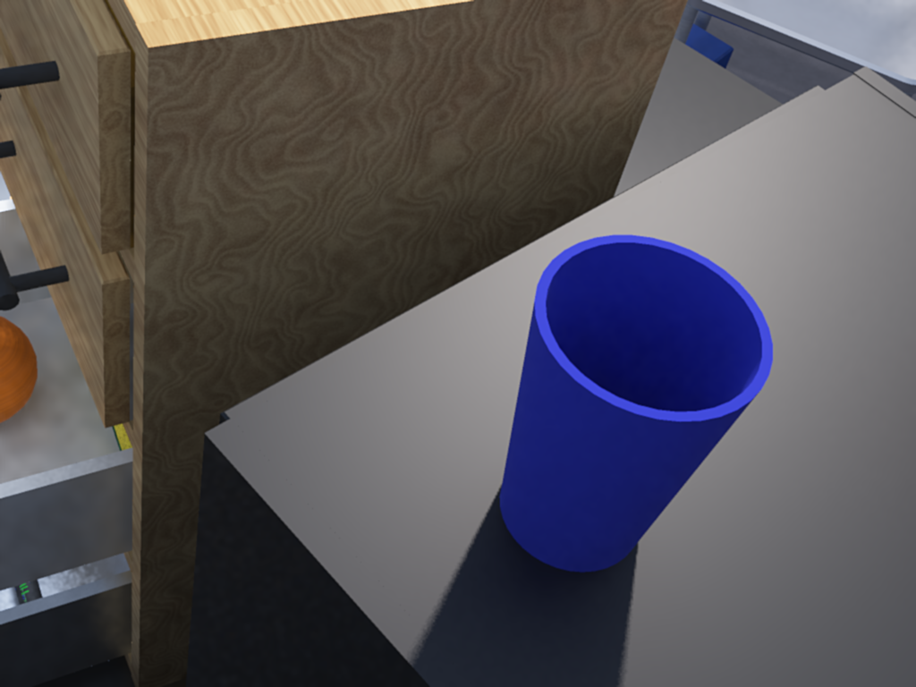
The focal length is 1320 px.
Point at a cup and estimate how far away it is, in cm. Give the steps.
Location: (642, 354)
Edge pixels: (502, 515), (708, 260)
Apparent size = √((708 - 502)² + (515 - 260)²) = 328 px
Physical size ≈ 10.2 cm
Depth = focal length · physical size / apparent size = 1320 · 10.2 / 328 = 41.0 cm
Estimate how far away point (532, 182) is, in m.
0.608
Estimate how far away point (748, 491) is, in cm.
44.0
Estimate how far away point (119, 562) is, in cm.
85.3
